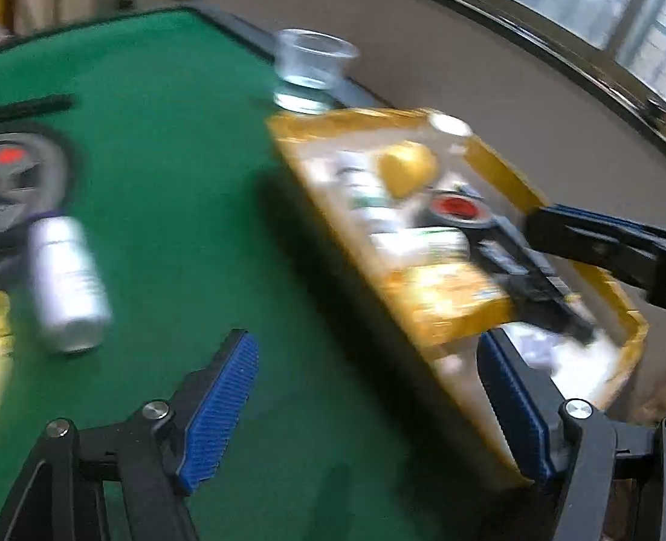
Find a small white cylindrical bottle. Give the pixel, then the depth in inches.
(66, 283), 6.3 inches
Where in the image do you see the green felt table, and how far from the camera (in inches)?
(191, 214), 9.9 inches
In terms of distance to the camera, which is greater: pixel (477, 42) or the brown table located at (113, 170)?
This photo doesn't show any brown table.
